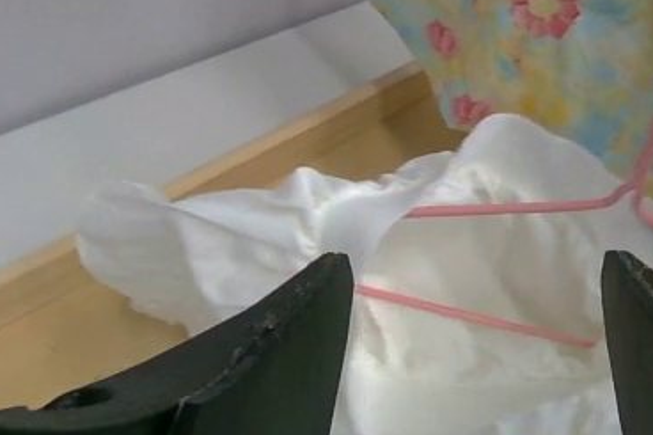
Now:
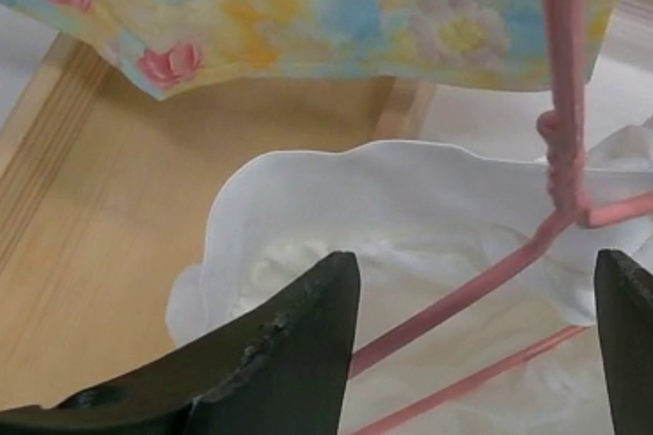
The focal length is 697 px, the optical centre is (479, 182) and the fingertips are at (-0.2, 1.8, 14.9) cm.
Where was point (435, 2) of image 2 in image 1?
[643, 160]
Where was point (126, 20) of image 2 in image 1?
[468, 72]
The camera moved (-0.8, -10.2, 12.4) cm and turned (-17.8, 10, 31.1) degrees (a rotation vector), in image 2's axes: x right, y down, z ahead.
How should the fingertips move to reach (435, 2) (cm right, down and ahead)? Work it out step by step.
Same point in image 1: (643, 160)
Lens distortion: small
Without the rotation = (643, 160) rotated by (17.8, -10, -31.1) degrees = (434, -108)
Parallax in y = -108 - 2 = -110 px
Pixels from centre = -108 - 182 = -290 px
Depth = (focal length × move down - pixels from centre × move ahead) / parallax = (697 × (-10.2) - (-290) × 12.4) / (-110) = (-7109.4 - (-3596)) / (-110) = -3513.4 / (-110) = 31.9 cm
Right of the camera = (x - centre x) × depth / focal length = (435 - 479) × 31.9 / 697 = -2.0 cm
Down from the camera = (y - centre y) × depth / focal length = (2 - 182) × 31.9 / 697 = -8.2 cm
Offset = (right, down, depth) - fingertips = (-2.0, -8.2, 31.9) - (-0.2, 1.8, 14.9) = (-1.8, -10.0, 17.0) cm
Between the fingers? no
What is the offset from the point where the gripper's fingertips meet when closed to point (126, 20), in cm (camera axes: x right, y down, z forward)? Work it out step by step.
Same point in image 1: (468, 72)
Lens distortion: small
Without the rotation = (468, 72) rotated by (17.8, -10, -31.1) degrees = (217, -104)
Parallax in y = -104 - 20 = -124 px
Pixels from centre = -104 - 182 = -286 px
Depth = (focal length × move down - pixels from centre × move ahead) / parallax = (697 × (-10.2) - (-286) × 12.4) / (-124) = (-7109.4 - (-3546.4)) / (-124) = -3563 / (-124) = 28.7 cm
Right of the camera = (x - centre x) × depth / focal length = (126 - 479) × 28.7 / 697 = -14.5 cm
Down from the camera = (y - centre y) × depth / focal length = (20 - 182) × 28.7 / 697 = -6.7 cm
Offset = (right, down, depth) - fingertips = (-14.5, -6.7, 28.7) - (-0.2, 1.8, 14.9) = (-14.3, -8.5, 13.8) cm
Between the fingers? no
